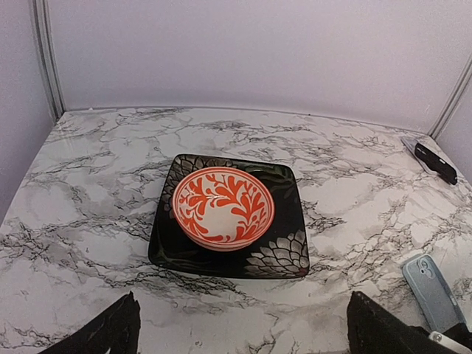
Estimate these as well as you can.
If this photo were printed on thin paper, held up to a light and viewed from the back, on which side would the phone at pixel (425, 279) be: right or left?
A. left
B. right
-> A. left
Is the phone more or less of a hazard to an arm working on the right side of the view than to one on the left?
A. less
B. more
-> B. more
